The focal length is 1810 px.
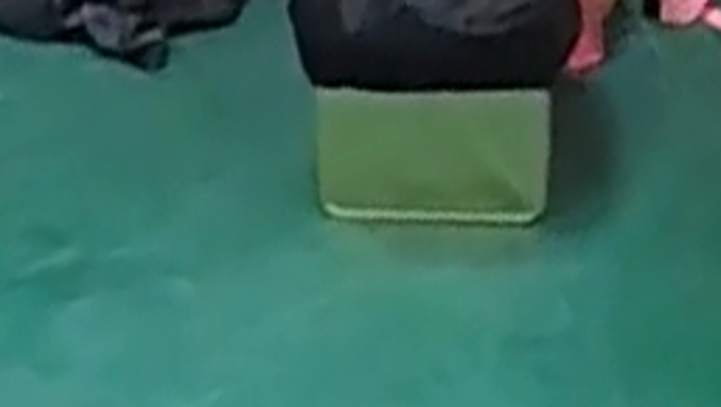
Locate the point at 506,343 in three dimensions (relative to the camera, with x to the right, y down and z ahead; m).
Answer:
(0.135, 0.130, 1.680)

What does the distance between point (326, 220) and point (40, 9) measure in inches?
25.35

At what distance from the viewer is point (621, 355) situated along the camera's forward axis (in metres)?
1.610

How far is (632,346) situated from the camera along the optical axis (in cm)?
161.7

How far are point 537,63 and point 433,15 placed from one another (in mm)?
119

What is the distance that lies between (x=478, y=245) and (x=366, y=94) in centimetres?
19.1

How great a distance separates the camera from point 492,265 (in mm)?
1769

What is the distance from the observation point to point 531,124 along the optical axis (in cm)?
175.4

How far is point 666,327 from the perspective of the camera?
166.2 centimetres

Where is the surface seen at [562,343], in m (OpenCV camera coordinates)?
(0.184, 0.128, 1.648)

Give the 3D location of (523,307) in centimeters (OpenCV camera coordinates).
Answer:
(15.5, 9.9, 172.9)

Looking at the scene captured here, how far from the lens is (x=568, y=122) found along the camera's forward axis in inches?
79.61

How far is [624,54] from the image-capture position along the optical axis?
2153 mm

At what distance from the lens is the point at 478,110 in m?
1.745

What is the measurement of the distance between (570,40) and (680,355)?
0.343 meters

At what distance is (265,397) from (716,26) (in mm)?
910

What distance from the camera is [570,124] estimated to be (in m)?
2.005

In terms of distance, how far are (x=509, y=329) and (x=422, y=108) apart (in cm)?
22.6
